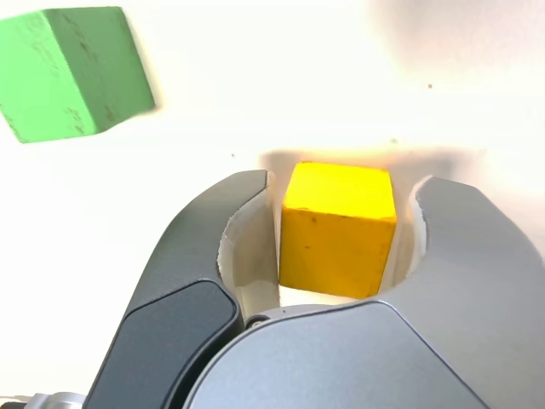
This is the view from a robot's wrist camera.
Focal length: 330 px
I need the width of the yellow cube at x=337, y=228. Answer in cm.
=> Close to 3.7 cm.
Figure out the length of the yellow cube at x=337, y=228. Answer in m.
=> Estimated 0.054 m.
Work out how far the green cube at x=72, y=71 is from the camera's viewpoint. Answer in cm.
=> That's 10.9 cm.
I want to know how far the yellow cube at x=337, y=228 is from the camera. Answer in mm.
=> I'd estimate 111 mm.
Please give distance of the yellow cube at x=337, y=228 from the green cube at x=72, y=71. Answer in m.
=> Estimated: 0.102 m.
